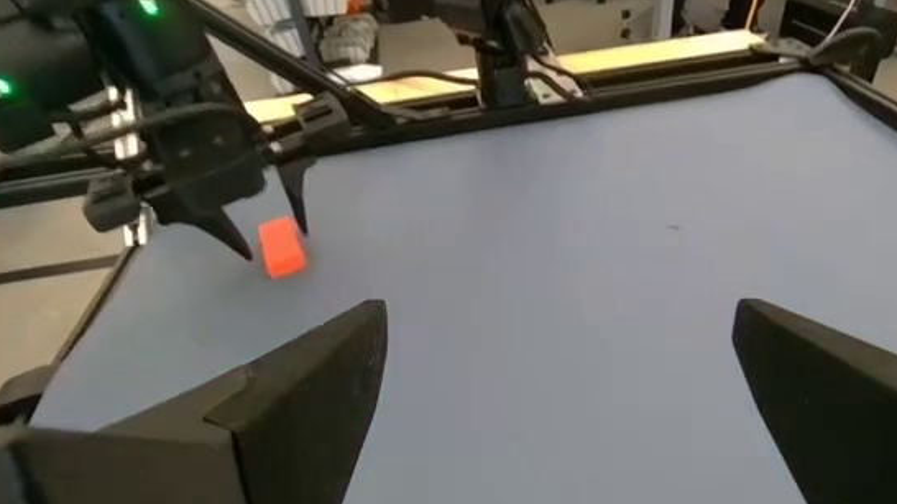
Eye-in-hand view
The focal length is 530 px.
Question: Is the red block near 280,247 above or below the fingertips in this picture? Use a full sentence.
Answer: In the picture, the red block near 280,247 is above the fingertips.

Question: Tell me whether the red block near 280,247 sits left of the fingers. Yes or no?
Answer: yes

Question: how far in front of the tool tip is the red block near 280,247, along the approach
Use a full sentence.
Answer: The remaining forward travel before the fingers are even with the red block near 280,247 is 0.294 meters.

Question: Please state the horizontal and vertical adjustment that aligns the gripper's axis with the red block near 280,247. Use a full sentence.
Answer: The alignment correction needed for the red block near 280,247 in the gripper's frame is 0.194 meters left and 0.105 meters down.

